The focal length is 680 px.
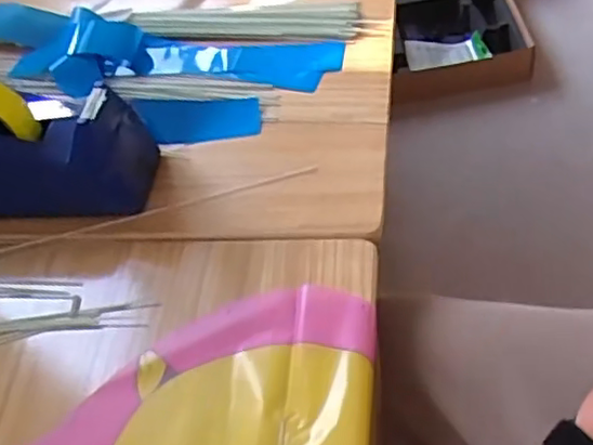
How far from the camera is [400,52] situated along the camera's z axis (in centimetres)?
127.6

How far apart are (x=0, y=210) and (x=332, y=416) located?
325 millimetres

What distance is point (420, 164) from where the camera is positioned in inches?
44.88

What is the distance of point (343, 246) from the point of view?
0.522 m

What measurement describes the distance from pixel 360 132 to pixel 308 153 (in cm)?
4.9

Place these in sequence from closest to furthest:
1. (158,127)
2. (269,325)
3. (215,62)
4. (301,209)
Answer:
(269,325) < (301,209) < (158,127) < (215,62)

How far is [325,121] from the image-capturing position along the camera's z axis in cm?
59.6

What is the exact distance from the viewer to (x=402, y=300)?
0.567m

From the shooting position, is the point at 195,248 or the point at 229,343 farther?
the point at 195,248

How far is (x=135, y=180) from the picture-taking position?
56.7 centimetres

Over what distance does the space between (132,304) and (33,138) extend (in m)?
0.146

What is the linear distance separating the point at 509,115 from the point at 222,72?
0.728m

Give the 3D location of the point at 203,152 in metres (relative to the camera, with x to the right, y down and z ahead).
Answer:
(-0.078, -0.062, 0.600)

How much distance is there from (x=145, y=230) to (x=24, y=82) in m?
0.237

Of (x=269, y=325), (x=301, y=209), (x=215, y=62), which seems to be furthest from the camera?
(x=215, y=62)

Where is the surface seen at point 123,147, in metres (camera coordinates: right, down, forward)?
(-0.132, -0.060, 0.550)

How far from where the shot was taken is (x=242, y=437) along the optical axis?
1.470 feet

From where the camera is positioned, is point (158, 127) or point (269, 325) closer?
point (269, 325)

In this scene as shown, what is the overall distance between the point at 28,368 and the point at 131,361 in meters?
0.070

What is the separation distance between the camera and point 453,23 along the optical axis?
4.445 feet

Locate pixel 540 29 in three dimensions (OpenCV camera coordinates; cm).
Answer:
(51.3, -40.5, 134.2)

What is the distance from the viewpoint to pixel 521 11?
134.7cm

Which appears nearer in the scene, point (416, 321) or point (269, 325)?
point (269, 325)
